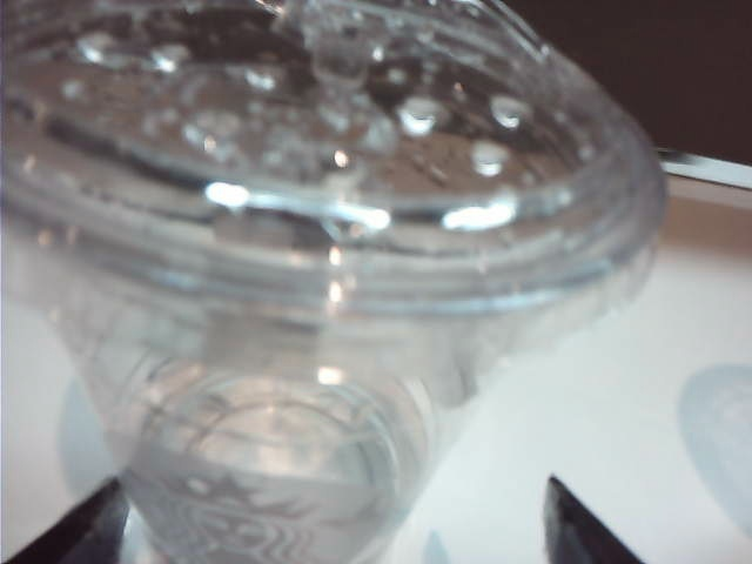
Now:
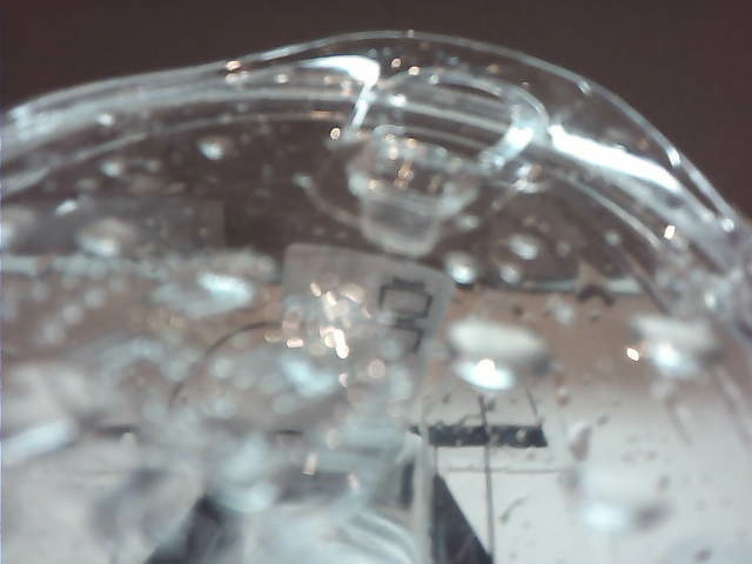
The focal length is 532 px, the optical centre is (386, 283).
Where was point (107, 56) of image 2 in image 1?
out of view
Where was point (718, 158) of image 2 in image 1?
out of view
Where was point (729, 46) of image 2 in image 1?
out of view
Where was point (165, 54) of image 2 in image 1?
out of view
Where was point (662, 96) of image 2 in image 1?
out of view
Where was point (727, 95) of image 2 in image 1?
out of view
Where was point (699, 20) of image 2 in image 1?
out of view
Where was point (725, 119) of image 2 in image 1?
out of view
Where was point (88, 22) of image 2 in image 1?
out of view
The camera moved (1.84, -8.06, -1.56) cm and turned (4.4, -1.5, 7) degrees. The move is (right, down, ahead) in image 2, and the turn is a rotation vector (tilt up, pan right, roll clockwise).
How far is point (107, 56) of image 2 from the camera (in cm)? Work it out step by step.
Match in image 1: out of view, so can't triangulate
Depth by eye ≈ 28.2 cm
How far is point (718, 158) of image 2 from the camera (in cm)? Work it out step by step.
Match in image 1: out of view, so can't triangulate
Depth by eye ≈ 34.5 cm
